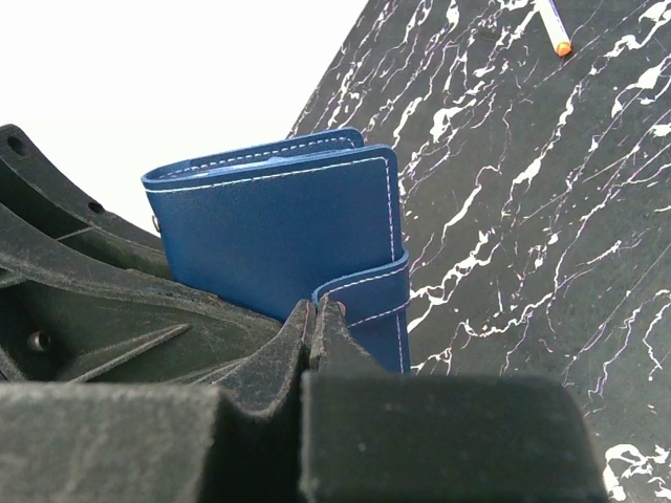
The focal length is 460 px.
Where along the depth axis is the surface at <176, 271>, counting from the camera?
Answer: 15.1 cm
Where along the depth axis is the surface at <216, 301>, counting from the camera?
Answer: 15.4 cm
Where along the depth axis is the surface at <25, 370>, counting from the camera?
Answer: 13.7 cm
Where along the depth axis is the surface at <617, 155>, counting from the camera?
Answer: 35.1 cm
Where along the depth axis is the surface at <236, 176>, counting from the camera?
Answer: 13.8 cm
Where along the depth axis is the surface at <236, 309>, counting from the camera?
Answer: 15.6 cm
